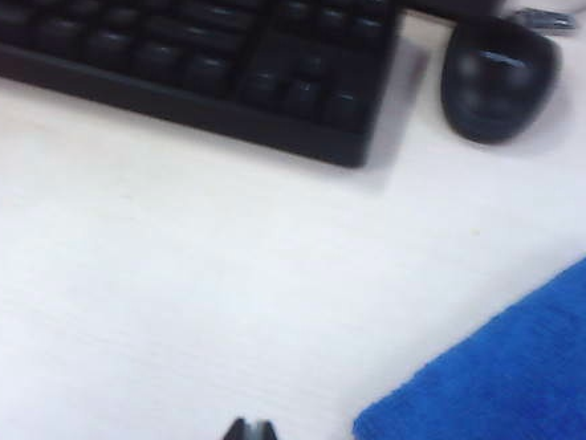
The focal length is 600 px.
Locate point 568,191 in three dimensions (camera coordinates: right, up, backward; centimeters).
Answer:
(13.6, 1.4, -29.4)

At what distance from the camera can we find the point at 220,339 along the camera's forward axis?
0.221 metres

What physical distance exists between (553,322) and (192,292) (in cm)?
13.1

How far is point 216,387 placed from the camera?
0.209m

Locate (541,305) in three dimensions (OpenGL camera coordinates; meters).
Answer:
(0.089, -0.030, -0.215)

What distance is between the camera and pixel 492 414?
19.0 centimetres

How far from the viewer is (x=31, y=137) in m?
0.279

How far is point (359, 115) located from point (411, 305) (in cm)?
9.0

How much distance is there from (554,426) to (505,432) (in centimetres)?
1.6

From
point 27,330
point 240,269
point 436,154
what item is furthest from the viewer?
point 436,154

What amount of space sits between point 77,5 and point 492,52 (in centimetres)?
21.0

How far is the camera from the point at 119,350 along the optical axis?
21.5cm

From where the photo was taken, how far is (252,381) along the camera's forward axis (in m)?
0.212

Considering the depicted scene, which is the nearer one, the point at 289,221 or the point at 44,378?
the point at 44,378

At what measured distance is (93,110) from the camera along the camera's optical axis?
296mm

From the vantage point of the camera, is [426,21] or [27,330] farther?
[426,21]

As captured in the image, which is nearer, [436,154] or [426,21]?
[436,154]

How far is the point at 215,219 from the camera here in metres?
0.258

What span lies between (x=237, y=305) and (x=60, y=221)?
0.082 metres

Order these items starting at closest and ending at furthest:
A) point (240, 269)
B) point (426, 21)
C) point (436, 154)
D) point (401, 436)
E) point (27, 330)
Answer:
1. point (401, 436)
2. point (27, 330)
3. point (240, 269)
4. point (436, 154)
5. point (426, 21)

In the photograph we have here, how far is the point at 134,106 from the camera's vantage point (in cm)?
28.9

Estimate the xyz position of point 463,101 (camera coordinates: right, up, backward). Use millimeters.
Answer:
(87, 61, -302)
